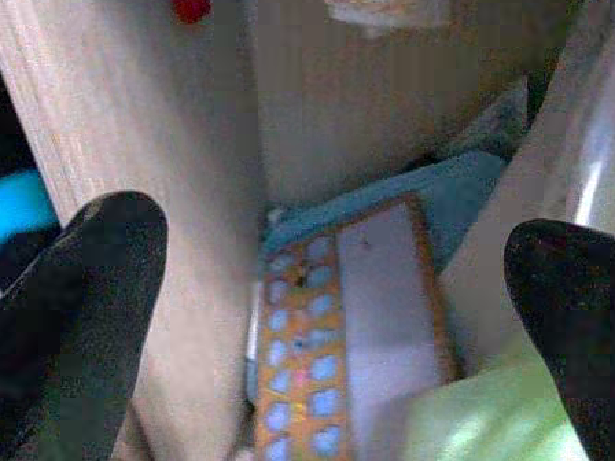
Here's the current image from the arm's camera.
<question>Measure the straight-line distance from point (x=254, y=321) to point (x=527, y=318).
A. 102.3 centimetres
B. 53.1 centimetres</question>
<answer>B</answer>
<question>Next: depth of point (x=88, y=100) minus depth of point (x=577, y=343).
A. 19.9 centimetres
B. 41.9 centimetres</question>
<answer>A</answer>
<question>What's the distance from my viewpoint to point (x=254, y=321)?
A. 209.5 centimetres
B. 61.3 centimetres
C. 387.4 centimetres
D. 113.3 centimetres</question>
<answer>B</answer>
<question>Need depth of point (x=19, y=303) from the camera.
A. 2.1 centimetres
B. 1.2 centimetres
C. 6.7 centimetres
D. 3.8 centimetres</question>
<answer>C</answer>
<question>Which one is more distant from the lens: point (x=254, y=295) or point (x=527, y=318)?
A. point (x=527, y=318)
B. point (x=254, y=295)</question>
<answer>B</answer>
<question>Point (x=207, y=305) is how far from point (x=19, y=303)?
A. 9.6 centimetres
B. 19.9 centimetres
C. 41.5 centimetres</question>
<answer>C</answer>
